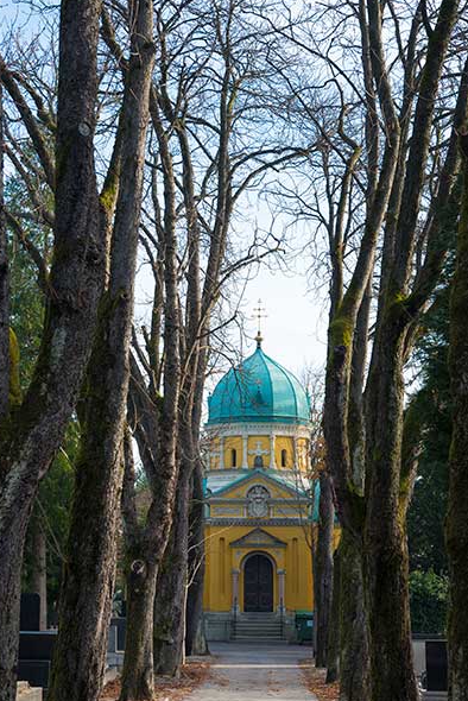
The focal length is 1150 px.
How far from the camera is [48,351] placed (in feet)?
27.6

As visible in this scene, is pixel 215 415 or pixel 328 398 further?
pixel 215 415

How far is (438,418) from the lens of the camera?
1984 cm

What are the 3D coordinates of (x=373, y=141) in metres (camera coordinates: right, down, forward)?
(2.13, -3.18, 17.72)

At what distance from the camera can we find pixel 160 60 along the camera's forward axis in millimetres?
18383

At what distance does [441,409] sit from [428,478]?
24.4 feet

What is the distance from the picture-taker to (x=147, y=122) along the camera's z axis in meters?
14.9

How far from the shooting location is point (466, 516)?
7.87m

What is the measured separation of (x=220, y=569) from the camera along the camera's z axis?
63676mm

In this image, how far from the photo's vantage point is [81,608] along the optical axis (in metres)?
12.8

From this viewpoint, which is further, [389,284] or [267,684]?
[267,684]

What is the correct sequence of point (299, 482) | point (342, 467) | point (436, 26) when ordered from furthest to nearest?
point (299, 482) > point (342, 467) > point (436, 26)

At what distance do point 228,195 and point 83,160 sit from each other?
14.9 meters

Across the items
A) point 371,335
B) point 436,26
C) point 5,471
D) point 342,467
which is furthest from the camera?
point 371,335

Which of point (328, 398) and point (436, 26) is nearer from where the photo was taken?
point (436, 26)

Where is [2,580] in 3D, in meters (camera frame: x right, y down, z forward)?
(-1.58, 1.57, 7.80)

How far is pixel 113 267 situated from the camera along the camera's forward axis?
14.5m

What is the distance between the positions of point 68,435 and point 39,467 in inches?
1097

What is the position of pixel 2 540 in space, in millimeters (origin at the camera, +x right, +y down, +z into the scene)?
(-1586, 1301, 7838)

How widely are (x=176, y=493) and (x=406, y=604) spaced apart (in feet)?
50.6

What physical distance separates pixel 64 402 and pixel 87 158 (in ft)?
6.74

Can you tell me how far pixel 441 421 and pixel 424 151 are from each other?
8228 mm

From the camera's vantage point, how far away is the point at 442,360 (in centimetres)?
2024
